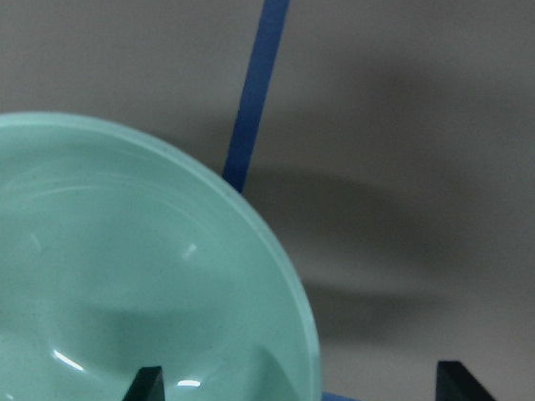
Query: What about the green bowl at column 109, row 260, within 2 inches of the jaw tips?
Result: no
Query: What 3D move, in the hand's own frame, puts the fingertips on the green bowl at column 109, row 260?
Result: left by 2.9 inches, up by 1.4 inches and forward by 0.9 inches
